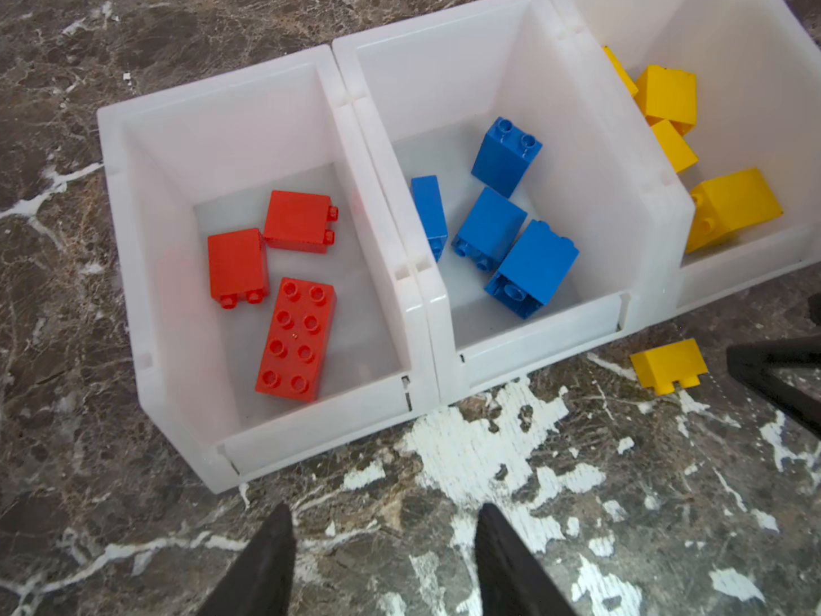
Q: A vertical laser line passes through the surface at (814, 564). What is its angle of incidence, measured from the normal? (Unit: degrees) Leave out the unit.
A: 0
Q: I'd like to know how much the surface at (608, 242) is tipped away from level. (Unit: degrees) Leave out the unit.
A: 89
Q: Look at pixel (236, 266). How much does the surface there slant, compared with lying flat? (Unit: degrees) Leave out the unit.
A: 1
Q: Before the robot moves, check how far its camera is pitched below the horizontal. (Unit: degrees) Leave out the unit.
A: 74
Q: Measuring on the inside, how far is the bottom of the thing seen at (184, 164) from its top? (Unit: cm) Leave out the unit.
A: 8
